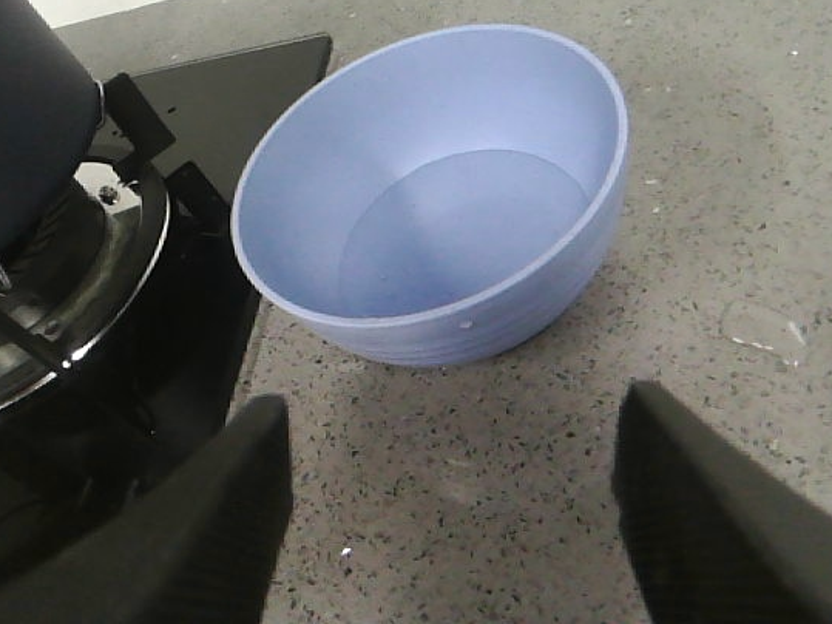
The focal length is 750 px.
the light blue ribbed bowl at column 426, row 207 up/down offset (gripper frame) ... down 3.6 centimetres
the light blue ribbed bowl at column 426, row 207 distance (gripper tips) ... 22.8 centimetres
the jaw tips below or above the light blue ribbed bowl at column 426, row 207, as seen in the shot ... below
